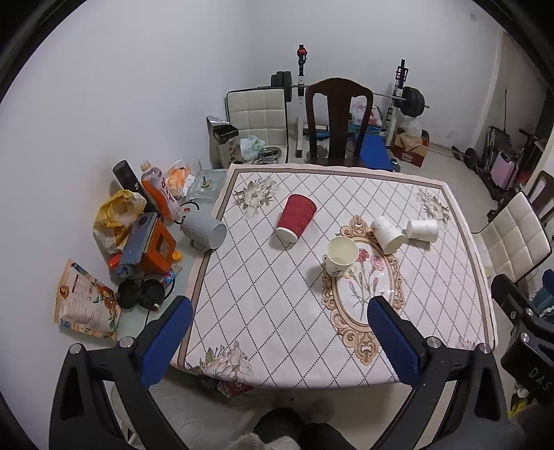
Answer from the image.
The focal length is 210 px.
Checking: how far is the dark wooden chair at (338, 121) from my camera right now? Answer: around 43.8 in
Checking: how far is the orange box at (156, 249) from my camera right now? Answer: around 18.6 in
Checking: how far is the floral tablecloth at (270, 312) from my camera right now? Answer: around 17.8 in
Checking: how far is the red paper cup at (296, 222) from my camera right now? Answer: around 20.5 in
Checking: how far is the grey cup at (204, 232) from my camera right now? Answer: around 19.8 in
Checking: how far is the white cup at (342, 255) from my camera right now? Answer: around 17.3 in
